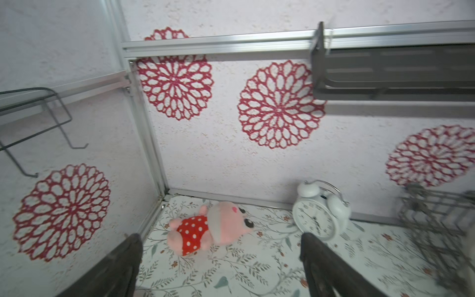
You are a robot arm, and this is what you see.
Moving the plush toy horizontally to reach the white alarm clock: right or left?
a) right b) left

a

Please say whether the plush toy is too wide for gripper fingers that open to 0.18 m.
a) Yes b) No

b

